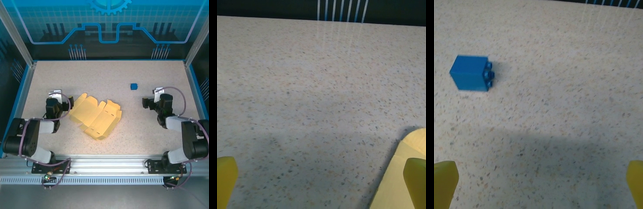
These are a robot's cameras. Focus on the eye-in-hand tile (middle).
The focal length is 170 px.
From the end effector fingertips to the paper box at 422,140 it is 0.148 meters.
